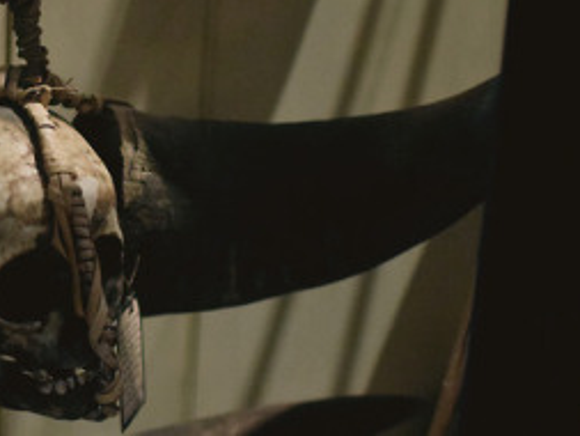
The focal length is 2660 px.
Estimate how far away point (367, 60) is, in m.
2.119
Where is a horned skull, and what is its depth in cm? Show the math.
Position in the image: (37, 260)
Edges: (3, 106), (72, 416)
Span in the image = sqrt((72 - 3)^2 + (416 - 106)^2) = 318 px
Real span: about 20.0 cm
Depth = focal length * real span / span in the image = 2660 * 20.0 / 318 = 167.3 cm
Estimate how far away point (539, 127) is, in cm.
130.8
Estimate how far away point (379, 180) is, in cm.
184.0
